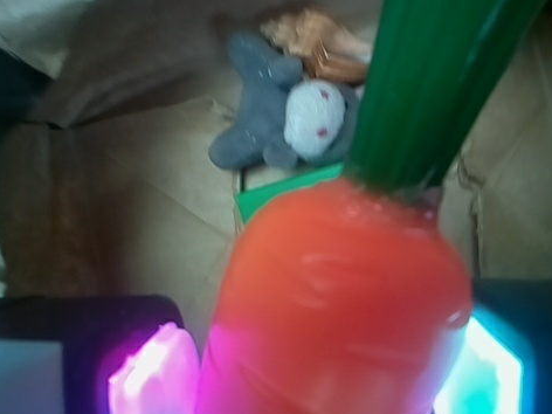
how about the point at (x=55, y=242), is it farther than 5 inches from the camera Yes
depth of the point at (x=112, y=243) About 8.2 inches
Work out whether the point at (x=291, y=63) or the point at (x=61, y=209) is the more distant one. The point at (x=61, y=209)
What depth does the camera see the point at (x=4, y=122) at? About 4.3 inches
